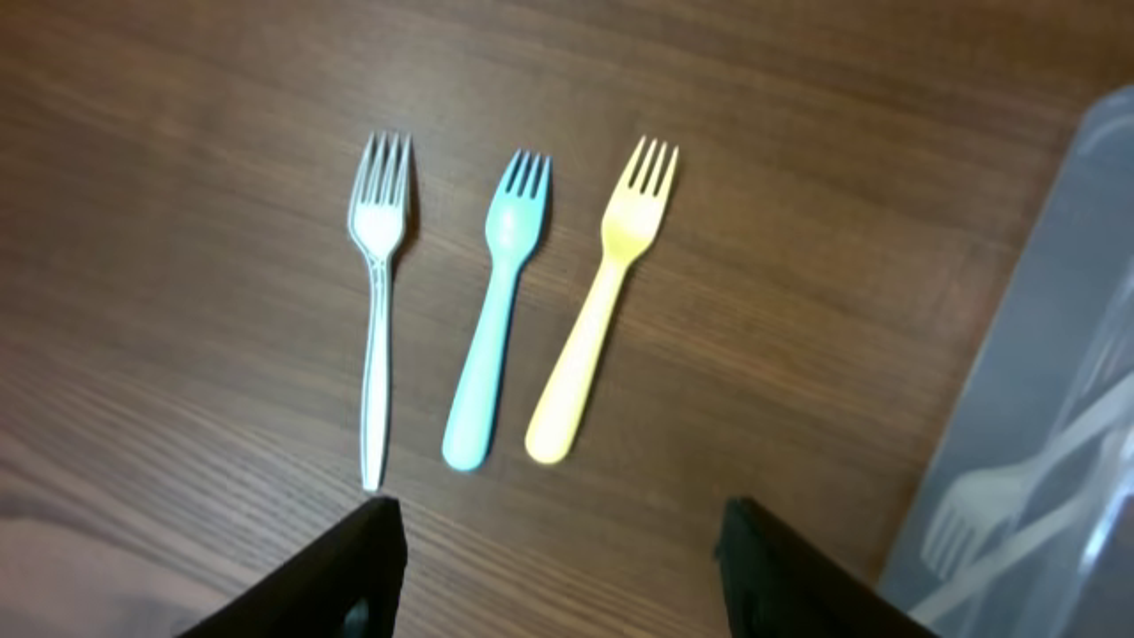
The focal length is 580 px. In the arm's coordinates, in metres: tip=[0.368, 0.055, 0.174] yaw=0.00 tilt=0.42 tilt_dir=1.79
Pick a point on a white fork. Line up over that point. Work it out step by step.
White fork: at (380, 197)
Spot straight below the gripper: (602, 373)
Offset right in the picture: about -0.109 m
Offset up in the picture: about 0.084 m
Picture right, in the arm's axes = (cos(yaw), sin(yaw)) = (cos(0.00), sin(0.00)) = (1.000, 0.000)
Picture up, in the arm's axes = (-sin(yaw), cos(yaw)) = (0.000, 1.000)
Move = offset right * picture right + offset up * picture up = -0.109 * (1.000, 0.000) + 0.084 * (0.000, 1.000) = (-0.109, 0.084) m
Target = tip + move = (0.368, 0.055) + (-0.109, 0.084) = (0.259, 0.139) m
Distance to move = sqrt((-0.109)^2 + 0.084^2) = 0.138 m
Lined up before moving (within 0.02 m)? 0.138 >= 0.02, so no
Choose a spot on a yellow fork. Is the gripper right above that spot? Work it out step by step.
Yellow fork: at (631, 220)
Spot straight below the gripper: (602, 373)
Offset right in the picture: about 0.013 m
Offset up in the picture: about 0.073 m
Picture right, in the arm's axes = (cos(yaw), sin(yaw)) = (cos(0.00), sin(0.00)) = (1.000, 0.000)
Picture up, in the arm's axes = (-sin(yaw), cos(yaw)) = (0.000, 1.000)
Move = offset right * picture right + offset up * picture up = 0.013 * (1.000, 0.000) + 0.073 * (0.000, 1.000) = (0.013, 0.073) m
Target = tip + move = (0.368, 0.055) + (0.013, 0.073) = (0.381, 0.128) m
Distance to move = sqrt(0.013^2 + 0.073^2) = 0.074 m
Lined up (within 0.02 m)? 0.074 >= 0.02, so no
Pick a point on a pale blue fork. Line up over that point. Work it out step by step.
Pale blue fork: at (514, 224)
Spot straight below the gripper: (602, 373)
Offset right in the picture: about -0.042 m
Offset up in the picture: about 0.071 m
Picture right, in the arm's axes = (cos(yaw), sin(yaw)) = (cos(0.00), sin(0.00)) = (1.000, 0.000)
Picture up, in the arm's axes = (-sin(yaw), cos(yaw)) = (0.000, 1.000)
Move = offset right * picture right + offset up * picture up = -0.042 * (1.000, 0.000) + 0.071 * (0.000, 1.000) = (-0.042, 0.071) m
Target = tip + move = (0.368, 0.055) + (-0.042, 0.071) = (0.326, 0.126) m
Distance to move = sqrt((-0.042)^2 + 0.071^2) = 0.082 m
Lined up before moving (within 0.02 m)? 0.082 >= 0.02, so no
